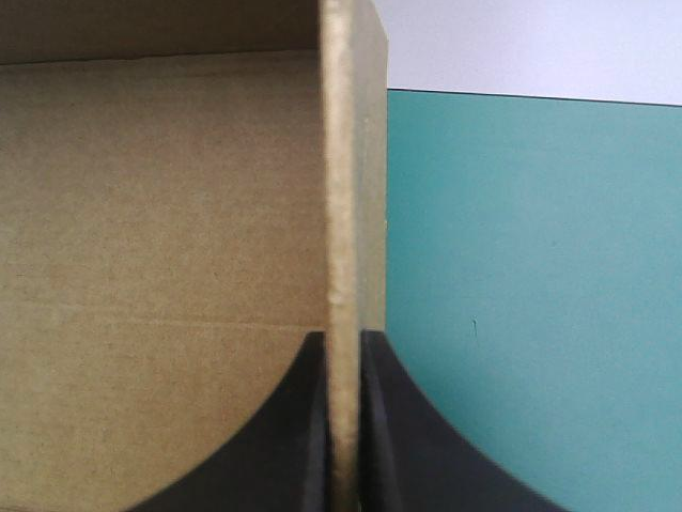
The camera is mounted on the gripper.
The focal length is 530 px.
Would you say point [243, 159] is behind point [422, 337], depth-wise, from the camera's view? Return JSON.
=> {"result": false}
Would you say point [259, 265] is behind point [401, 165], depth-wise, from the camera's view? Return JSON.
=> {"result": false}
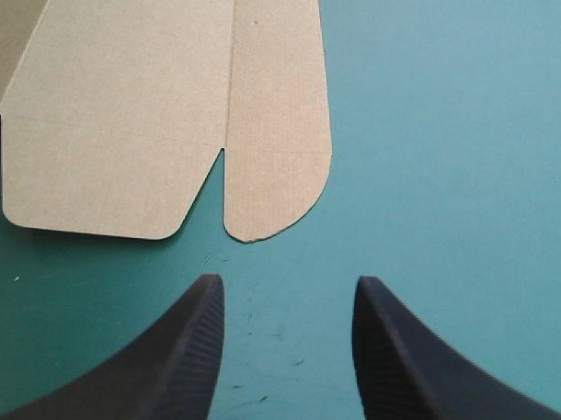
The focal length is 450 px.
Would you say point [178, 11] is behind point [82, 413], depth-wise, from the camera's view? Return JSON.
=> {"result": true}
Would you say point [142, 165] is behind point [292, 4], depth-wise, from the camera's view? Return JSON.
=> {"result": false}
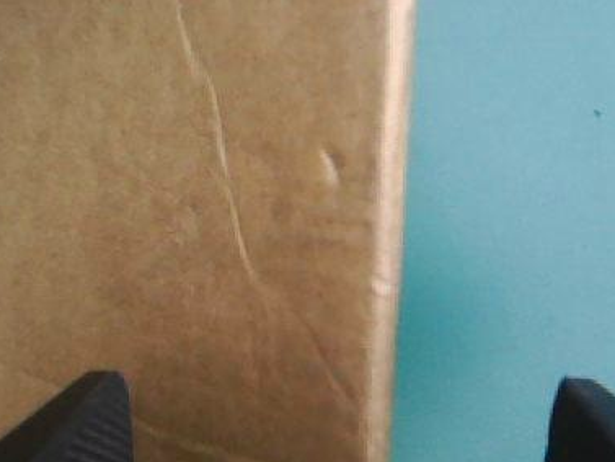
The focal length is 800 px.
Would you say point [573, 105] is behind point [566, 422], depth-wise, from the camera's view? Return JSON.
=> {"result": true}
Would you say point [115, 377] is behind point [578, 361], depth-wise, from the camera's view? Return JSON.
=> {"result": false}
